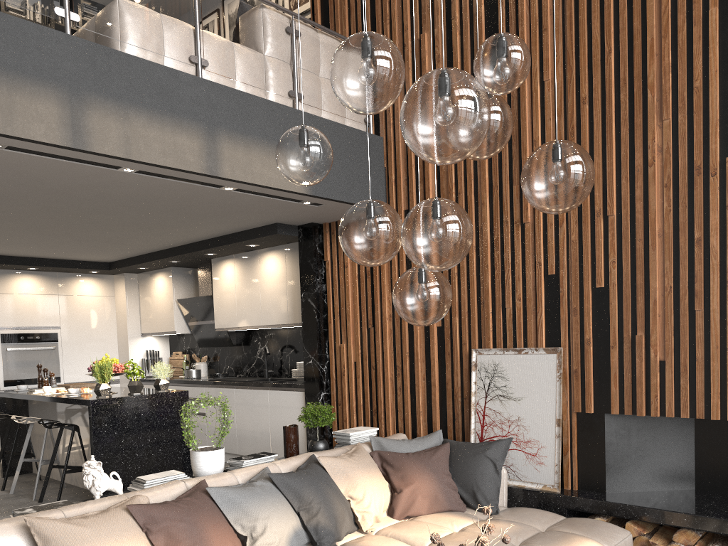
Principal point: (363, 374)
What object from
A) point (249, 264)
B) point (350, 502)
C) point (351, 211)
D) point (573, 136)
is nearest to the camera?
point (351, 211)

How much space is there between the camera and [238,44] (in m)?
4.23

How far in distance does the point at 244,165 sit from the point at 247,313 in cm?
274

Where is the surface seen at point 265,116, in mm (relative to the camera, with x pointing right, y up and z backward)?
(-682, 1787, -4310)

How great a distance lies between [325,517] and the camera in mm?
3570

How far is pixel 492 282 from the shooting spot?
183 inches

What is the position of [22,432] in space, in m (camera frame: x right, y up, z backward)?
(-3.67, -0.63, -6.69)

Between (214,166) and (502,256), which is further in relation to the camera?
(502,256)

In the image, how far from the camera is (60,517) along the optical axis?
2907 millimetres

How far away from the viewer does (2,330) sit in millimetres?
7397

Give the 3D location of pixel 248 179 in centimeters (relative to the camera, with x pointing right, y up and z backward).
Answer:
(-78, 132, -421)

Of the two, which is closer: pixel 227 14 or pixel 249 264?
pixel 227 14

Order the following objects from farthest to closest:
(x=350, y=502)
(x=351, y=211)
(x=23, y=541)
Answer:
(x=350, y=502)
(x=23, y=541)
(x=351, y=211)

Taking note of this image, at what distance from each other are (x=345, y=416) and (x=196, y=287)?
3383mm

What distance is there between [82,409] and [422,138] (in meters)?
5.16

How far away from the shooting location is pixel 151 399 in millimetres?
5411

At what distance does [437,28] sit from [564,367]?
279cm

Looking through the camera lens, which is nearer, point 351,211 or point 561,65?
point 351,211

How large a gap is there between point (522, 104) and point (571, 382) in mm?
1977

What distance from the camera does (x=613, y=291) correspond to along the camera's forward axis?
4.04m

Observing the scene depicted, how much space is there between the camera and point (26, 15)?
7047 mm

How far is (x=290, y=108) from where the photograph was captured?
4.47 meters

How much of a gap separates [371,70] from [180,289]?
6558 mm
